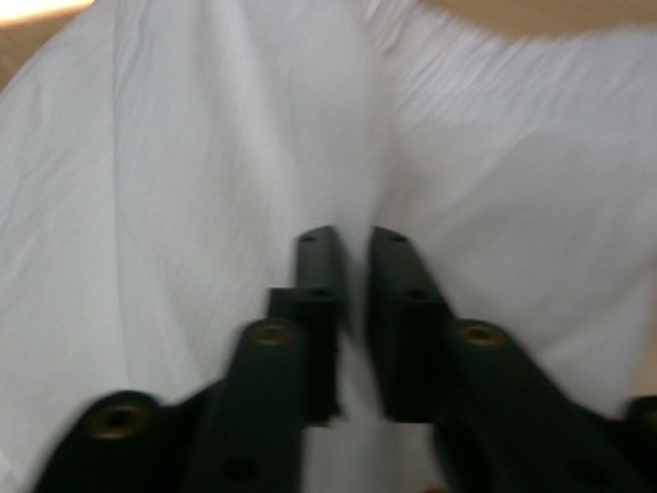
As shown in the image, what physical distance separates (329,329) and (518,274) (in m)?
0.06

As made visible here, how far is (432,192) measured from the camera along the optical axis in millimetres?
118

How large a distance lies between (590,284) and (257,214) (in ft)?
0.27

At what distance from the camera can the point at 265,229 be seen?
113 millimetres

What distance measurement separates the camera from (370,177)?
108 mm

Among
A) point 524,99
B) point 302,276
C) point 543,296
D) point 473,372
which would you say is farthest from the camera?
point 524,99

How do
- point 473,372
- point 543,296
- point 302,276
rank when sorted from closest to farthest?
1. point 473,372
2. point 302,276
3. point 543,296

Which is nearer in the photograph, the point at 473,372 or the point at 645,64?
the point at 473,372

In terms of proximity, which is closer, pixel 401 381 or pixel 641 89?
pixel 401 381

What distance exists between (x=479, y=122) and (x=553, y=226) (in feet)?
0.12

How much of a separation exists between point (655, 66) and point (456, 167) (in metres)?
0.10

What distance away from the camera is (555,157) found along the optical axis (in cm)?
13.0

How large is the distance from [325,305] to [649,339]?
9.4 centimetres

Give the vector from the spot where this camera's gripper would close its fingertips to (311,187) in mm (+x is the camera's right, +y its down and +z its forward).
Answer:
(-7, -21, -3)

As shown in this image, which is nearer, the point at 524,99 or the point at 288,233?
the point at 288,233

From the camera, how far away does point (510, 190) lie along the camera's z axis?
0.395 feet

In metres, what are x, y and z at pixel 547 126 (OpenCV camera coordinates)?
(0.065, -0.036, 0.136)

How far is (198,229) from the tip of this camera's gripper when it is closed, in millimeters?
42

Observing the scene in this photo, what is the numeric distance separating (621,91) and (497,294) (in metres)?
0.10

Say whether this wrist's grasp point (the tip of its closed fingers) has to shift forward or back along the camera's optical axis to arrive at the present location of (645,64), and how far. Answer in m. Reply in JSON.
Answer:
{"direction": "forward", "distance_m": 0.054}

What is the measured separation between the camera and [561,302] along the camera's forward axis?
107mm

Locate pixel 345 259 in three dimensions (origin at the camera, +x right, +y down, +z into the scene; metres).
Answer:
(0.004, 0.003, 0.096)

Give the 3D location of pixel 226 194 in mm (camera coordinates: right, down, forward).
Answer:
(-29, -15, 125)

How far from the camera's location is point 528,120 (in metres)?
0.14

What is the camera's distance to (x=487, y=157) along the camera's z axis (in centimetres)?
12.5

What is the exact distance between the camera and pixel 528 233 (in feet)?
0.38

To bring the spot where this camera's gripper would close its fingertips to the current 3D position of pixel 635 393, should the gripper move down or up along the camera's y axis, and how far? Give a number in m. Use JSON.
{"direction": "down", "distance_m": 0.027}
